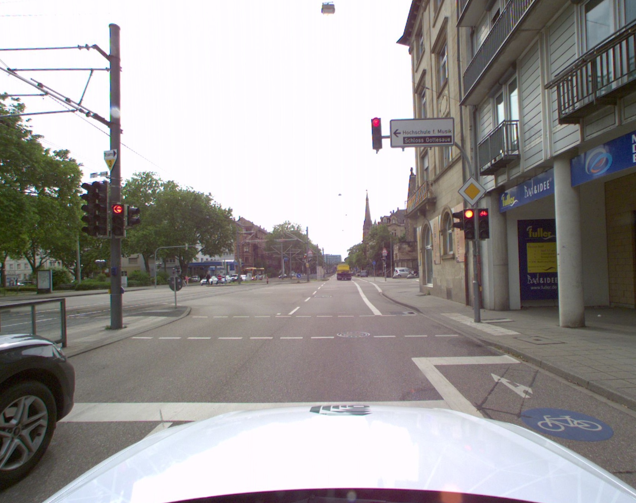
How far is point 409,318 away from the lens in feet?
36.0

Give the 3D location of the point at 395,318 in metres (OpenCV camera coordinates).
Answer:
(2.39, 2.05, 11.06)

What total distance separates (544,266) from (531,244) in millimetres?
813

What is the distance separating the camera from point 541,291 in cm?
1184

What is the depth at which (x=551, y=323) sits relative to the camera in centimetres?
868

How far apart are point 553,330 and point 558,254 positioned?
70.3 inches

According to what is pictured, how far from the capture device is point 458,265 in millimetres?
14398

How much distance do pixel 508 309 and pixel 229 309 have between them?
10258 mm

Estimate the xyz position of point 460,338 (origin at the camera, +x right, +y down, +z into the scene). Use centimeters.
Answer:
(299, 181, 749)

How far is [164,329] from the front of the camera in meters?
9.56

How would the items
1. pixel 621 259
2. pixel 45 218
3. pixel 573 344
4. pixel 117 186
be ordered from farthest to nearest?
pixel 45 218 > pixel 621 259 > pixel 117 186 > pixel 573 344

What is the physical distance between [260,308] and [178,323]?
15.7 ft

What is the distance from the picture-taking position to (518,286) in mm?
11833

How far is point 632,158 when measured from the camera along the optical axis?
6.49m

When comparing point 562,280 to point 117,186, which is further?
point 117,186

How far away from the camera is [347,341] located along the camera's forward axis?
7.53m

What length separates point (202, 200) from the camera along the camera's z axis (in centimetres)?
7561

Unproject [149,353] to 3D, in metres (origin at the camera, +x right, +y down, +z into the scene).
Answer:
(-3.07, 1.86, 6.76)

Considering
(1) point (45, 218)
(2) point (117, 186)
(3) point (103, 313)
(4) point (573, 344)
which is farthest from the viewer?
(1) point (45, 218)

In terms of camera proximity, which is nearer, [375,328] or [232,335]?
[232,335]

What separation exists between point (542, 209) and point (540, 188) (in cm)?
307

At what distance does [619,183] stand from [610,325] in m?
5.74

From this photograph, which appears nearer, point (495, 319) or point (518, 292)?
point (495, 319)
